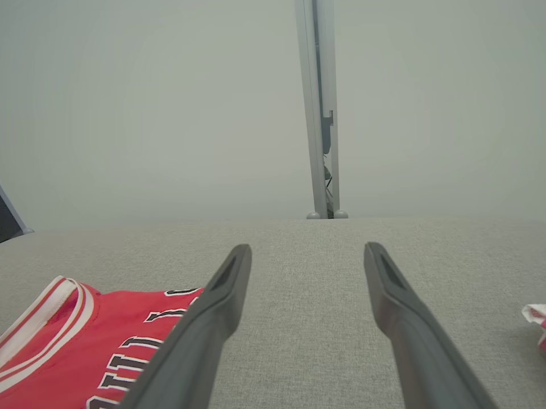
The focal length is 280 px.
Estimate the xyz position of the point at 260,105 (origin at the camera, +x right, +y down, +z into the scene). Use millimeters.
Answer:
(-28, -232, 691)

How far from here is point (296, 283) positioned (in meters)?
0.31

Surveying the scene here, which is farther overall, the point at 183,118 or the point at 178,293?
the point at 183,118

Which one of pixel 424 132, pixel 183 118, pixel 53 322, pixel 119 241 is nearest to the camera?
pixel 53 322

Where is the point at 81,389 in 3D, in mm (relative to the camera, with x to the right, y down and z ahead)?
(-142, 136, 206)

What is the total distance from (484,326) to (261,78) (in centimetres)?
63.1

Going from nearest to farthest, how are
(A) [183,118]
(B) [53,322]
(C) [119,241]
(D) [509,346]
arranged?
(D) [509,346] < (B) [53,322] < (C) [119,241] < (A) [183,118]

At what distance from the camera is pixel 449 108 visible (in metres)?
0.59

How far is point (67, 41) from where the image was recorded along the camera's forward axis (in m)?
0.72

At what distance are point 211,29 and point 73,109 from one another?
0.43m

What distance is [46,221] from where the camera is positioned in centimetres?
97.4

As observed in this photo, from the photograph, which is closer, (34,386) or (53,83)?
(34,386)

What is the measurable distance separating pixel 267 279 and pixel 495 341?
0.755ft

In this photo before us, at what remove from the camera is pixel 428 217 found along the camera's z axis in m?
0.43

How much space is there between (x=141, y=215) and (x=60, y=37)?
471 mm

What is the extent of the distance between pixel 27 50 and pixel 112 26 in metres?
0.24

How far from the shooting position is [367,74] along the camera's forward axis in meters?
0.61

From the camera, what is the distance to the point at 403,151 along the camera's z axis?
0.66 meters

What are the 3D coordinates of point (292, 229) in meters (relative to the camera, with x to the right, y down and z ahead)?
(0.030, 0.040, 0.447)

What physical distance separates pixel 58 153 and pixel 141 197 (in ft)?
0.82

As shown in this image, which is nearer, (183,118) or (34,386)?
(34,386)

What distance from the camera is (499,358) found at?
0.19m

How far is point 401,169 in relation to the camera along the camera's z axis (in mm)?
676
